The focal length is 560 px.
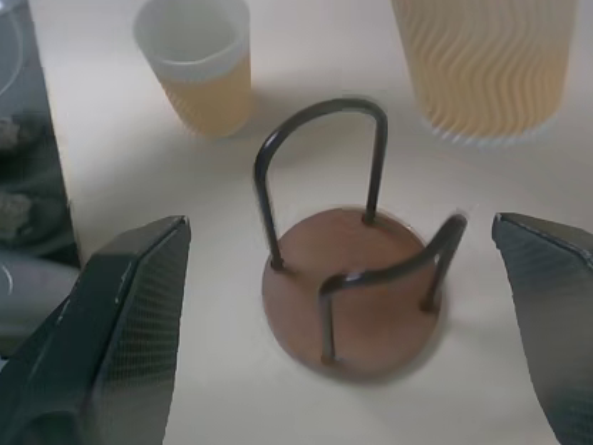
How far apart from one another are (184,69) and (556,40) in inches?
8.06

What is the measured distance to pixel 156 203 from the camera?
0.371 meters

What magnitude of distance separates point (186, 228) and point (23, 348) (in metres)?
0.040

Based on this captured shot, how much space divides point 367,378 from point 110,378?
0.847 ft

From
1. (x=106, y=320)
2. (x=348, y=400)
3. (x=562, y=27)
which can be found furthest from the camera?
(x=348, y=400)

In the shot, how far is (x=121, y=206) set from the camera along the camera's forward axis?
14.62 inches

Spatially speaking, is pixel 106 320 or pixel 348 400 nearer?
pixel 106 320

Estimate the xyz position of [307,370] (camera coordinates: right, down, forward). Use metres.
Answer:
(0.006, 0.080, 0.314)

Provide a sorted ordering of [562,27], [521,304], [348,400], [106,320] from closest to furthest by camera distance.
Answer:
[106,320]
[521,304]
[562,27]
[348,400]

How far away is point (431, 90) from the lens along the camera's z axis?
0.225 m

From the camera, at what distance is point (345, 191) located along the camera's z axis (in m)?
0.362

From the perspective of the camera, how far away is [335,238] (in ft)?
1.131

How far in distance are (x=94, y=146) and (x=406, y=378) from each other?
26.0cm

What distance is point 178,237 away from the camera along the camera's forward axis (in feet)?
0.314

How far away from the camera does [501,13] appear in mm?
182

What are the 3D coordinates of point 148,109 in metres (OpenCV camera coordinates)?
(-0.109, -0.084, 0.408)

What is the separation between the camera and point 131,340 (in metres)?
0.071

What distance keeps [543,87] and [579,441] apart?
6.53 inches

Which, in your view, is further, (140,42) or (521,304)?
(140,42)

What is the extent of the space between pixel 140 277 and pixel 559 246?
0.195ft

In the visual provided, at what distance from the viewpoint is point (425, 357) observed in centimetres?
31.3

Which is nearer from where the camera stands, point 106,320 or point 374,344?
point 106,320

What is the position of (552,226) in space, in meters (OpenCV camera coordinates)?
(0.041, 0.001, 0.091)
